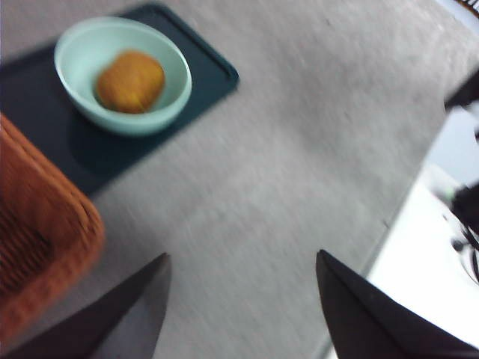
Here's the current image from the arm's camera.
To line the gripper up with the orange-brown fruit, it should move 112mm to the left and 46mm up.
